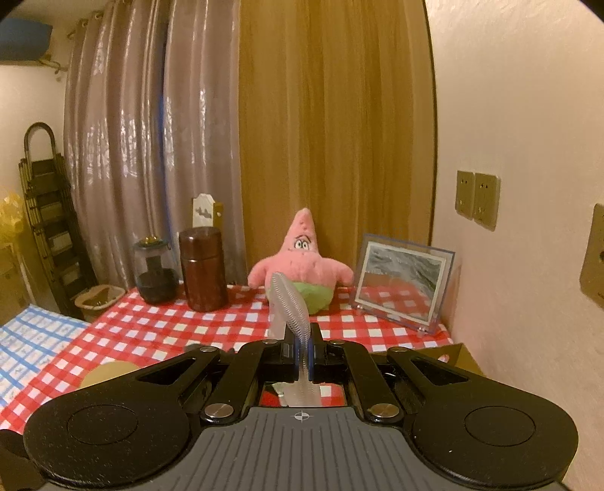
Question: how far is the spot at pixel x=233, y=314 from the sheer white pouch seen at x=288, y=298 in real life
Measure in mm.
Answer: 553 mm

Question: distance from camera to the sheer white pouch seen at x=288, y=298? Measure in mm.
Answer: 142 mm

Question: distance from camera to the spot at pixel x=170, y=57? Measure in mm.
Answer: 1276 mm

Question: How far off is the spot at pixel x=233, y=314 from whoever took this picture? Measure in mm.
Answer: 659 mm

